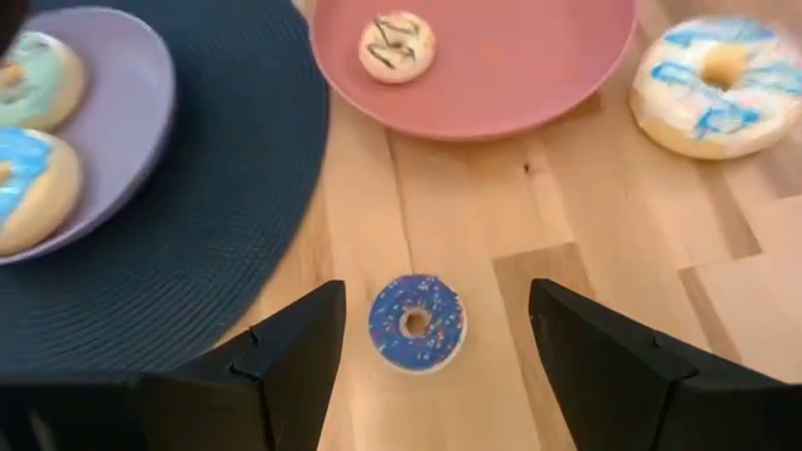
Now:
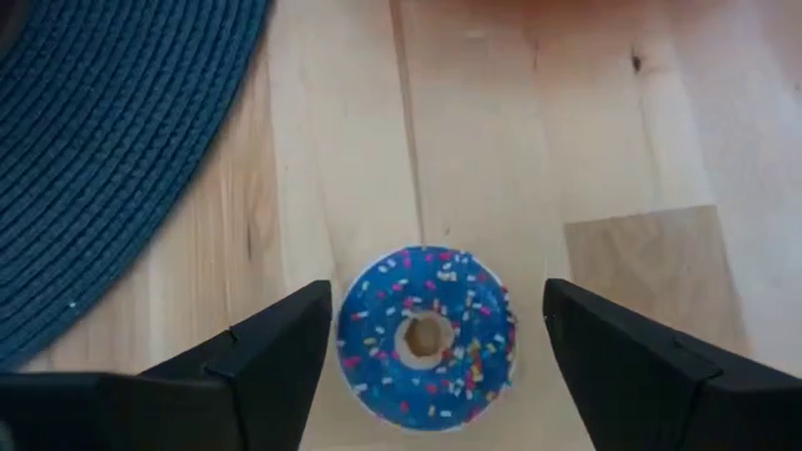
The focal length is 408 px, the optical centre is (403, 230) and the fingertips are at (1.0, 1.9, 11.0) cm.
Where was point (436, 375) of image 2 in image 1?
[421, 339]
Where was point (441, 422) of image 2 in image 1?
[425, 362]
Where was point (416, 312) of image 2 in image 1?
[410, 308]
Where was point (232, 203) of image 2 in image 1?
[307, 263]
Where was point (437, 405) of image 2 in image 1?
[421, 353]
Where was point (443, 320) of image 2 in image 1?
[424, 311]
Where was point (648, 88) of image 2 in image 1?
[534, 181]
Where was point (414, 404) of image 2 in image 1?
[409, 353]
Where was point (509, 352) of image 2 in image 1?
[458, 324]
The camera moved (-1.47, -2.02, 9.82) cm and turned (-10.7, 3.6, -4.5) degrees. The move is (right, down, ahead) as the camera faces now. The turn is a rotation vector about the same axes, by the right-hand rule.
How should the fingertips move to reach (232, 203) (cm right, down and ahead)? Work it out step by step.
Same point in image 1: (307, 263)
Lens distortion: small
With the camera's turn undone = (307, 263) rotated by (10.7, -3.6, 4.5) degrees = (280, 178)
Shift in x = 280 - 232 = 48 px
Pixels from centre = 280 - 403 = -123 px
Depth = (focal length * move right - pixels from centre * move ahead) / shift = (408 * (-1.47) - (-123) * 9.82) / 48 = (-599.76 - (-1207.86)) / 48 = 608.1 / 48 = 12.7 cm
Right of the camera = (x - centre x) * depth / focal length = (232 - 403) * 12.7 / 408 = -5.3 cm
Down from the camera = (y - centre y) * depth / focal length = (203 - 230) * 12.7 / 408 = -0.8 cm
Offset = (right, down, depth) - fingertips = (-5.3, -0.8, 12.7) - (1.0, 1.9, 11.0) = (-6.3, -2.7, 1.7) cm
If I closed now, would that point be between the fingertips? no
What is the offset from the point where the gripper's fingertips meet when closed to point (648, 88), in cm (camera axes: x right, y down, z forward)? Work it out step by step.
Same point in image 1: (534, 181)
Lens distortion: small
With the camera's turn undone = (534, 181) rotated by (10.7, -3.6, 4.5) degrees = (517, 113)
Shift in x = 517 - 648 = -131 px
Pixels from centre = 517 - 403 = 114 px
Depth = (focal length * move right - pixels from centre * move ahead) / shift = (408 * (-1.47) - 114 * 9.82) / (-131) = (-599.76 - 1119.48) / (-131) = -1719.24 / (-131) = 13.1 cm
Right of the camera = (x - centre x) * depth / focal length = (648 - 403) * 13.1 / 408 = 7.9 cm
Down from the camera = (y - centre y) * depth / focal length = (88 - 230) * 13.1 / 408 = -4.6 cm
Offset = (right, down, depth) - fingertips = (7.9, -4.6, 13.1) - (1.0, 1.9, 11.0) = (6.9, -6.5, 2.1) cm
If I closed now, would that point be between the fingertips? no
